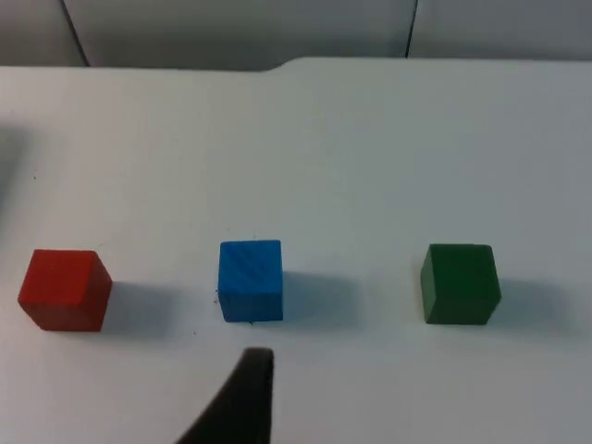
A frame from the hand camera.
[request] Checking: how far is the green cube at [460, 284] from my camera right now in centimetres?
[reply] 43.6 cm.
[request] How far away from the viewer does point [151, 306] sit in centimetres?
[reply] 48.7 cm.
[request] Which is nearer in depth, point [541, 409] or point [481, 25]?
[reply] Point [541, 409].
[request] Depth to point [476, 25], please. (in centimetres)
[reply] 67.9 cm.
